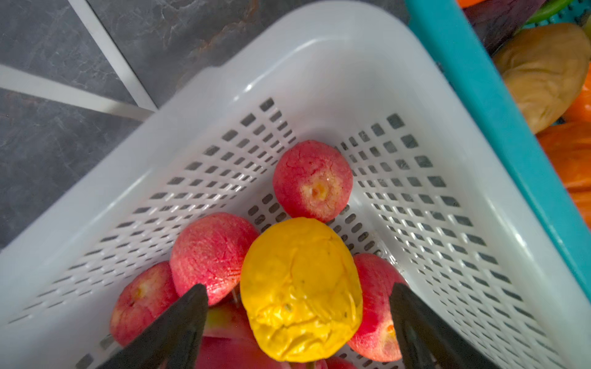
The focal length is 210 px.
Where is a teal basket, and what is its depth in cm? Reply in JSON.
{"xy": [440, 26], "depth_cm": 7.1}
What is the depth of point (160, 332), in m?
0.07
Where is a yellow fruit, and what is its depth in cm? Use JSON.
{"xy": [300, 286], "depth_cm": 9.2}
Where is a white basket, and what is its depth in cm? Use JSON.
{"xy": [337, 78], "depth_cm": 8.5}
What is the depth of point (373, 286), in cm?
13.7
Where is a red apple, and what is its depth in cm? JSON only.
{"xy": [148, 295], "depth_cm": 14.3}
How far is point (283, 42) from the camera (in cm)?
7.1
